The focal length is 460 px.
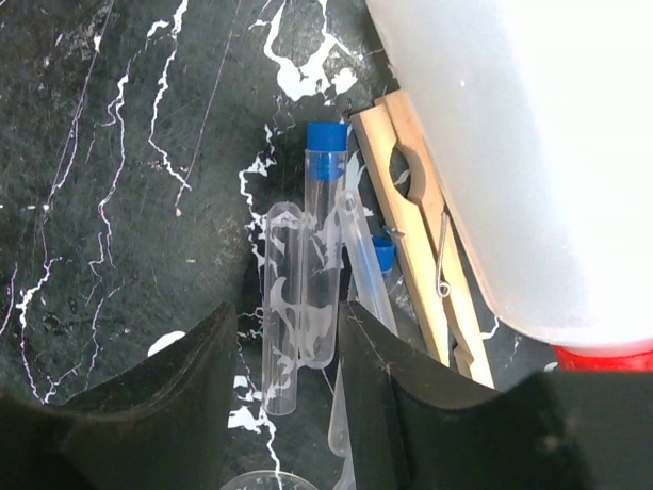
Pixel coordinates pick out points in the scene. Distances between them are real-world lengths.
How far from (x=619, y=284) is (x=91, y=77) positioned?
0.524ft

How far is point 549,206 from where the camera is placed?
10.5 cm

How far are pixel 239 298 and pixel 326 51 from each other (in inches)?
3.46

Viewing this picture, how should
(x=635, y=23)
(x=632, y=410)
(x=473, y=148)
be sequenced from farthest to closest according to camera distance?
1. (x=473, y=148)
2. (x=635, y=23)
3. (x=632, y=410)

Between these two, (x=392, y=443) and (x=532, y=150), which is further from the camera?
(x=532, y=150)

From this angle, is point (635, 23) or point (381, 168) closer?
point (635, 23)

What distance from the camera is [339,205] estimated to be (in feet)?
0.500

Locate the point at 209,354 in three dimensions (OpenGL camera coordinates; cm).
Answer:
(-2.5, -2.3, -9.5)

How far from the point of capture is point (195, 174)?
153 mm

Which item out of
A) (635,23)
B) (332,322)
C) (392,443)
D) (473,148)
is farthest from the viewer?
(332,322)

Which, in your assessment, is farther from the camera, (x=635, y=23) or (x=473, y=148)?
(x=473, y=148)

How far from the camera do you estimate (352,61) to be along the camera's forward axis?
0.472 ft

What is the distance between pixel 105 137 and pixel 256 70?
0.055m

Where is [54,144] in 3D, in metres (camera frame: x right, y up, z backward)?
(-0.092, 0.034, -0.150)

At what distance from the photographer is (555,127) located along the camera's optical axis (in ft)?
0.318

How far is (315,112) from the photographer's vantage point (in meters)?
0.148

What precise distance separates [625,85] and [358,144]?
7.5 cm

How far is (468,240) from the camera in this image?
0.130 meters

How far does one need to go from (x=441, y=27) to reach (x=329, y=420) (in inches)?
5.52

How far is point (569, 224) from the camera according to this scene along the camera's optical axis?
0.106 metres

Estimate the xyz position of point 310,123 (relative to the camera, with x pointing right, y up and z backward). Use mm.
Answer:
(-5, 38, -145)

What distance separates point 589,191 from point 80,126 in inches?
5.83

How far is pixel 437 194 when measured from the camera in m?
0.143
